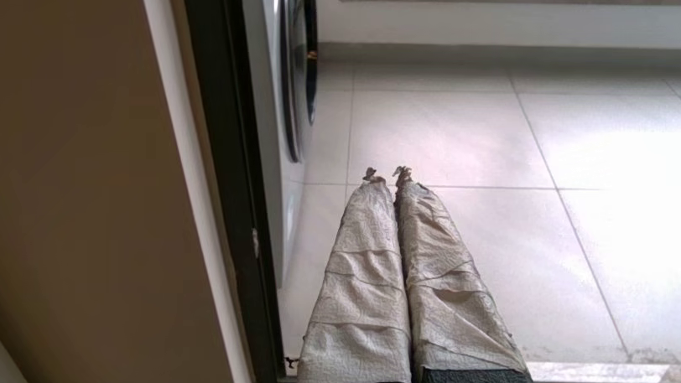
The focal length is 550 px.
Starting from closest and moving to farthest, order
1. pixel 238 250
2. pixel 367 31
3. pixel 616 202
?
pixel 238 250 → pixel 616 202 → pixel 367 31

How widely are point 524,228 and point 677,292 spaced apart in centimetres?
45.5

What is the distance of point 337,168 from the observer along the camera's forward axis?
2080 millimetres

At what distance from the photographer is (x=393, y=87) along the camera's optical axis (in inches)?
101.17

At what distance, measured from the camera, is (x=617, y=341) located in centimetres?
134.3

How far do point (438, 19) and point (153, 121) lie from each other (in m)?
2.418

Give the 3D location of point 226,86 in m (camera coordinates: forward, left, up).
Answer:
(0.669, 0.138, 0.126)

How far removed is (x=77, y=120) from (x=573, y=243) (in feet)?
4.791

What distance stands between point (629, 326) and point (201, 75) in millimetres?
1260

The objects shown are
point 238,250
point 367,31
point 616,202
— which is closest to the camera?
point 238,250

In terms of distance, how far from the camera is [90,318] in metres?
0.868

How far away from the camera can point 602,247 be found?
162.2 cm

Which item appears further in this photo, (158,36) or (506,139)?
(506,139)

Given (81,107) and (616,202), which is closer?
(81,107)

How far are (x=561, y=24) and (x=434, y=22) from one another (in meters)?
0.624

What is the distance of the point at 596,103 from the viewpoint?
236.7 cm

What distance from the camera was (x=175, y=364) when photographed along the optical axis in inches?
36.04

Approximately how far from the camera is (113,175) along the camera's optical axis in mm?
656

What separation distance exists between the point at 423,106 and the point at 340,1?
0.763 m

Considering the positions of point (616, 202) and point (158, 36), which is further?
point (616, 202)

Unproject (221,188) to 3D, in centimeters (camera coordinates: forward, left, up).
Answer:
(77.6, 16.8, 0.4)

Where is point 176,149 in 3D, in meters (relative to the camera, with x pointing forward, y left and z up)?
(0.616, 0.183, 0.046)

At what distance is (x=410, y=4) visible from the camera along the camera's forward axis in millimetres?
2738
